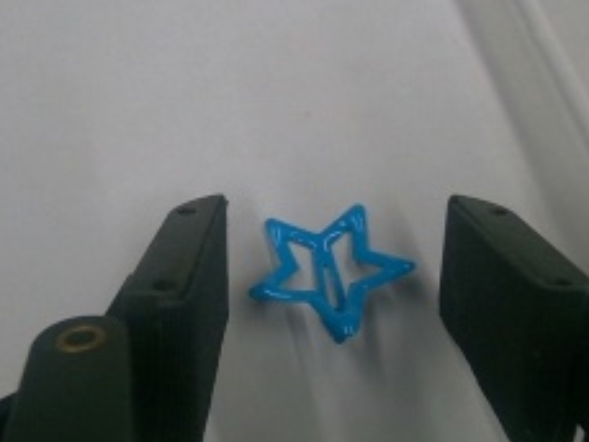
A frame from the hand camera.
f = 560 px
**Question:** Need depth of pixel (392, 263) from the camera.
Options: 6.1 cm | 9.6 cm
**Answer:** 9.6 cm

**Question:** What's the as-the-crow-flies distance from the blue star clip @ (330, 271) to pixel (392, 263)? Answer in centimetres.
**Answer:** 2.0 cm

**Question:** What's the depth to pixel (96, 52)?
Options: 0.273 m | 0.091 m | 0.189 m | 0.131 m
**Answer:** 0.131 m

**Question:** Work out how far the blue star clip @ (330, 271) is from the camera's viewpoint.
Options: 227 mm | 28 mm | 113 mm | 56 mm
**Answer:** 113 mm

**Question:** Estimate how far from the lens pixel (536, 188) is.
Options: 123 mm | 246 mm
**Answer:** 123 mm

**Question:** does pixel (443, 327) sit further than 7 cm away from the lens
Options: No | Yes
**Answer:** Yes

